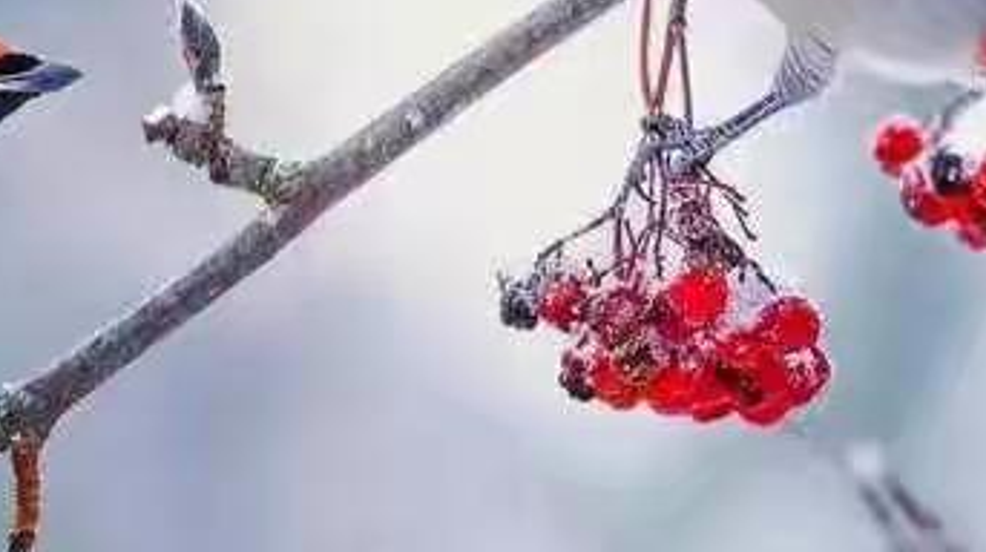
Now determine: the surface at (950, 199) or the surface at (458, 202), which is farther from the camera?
the surface at (458, 202)
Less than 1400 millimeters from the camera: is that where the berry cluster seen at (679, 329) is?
yes
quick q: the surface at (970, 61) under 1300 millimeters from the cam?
yes
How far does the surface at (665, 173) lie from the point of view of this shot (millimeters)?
597 millimeters
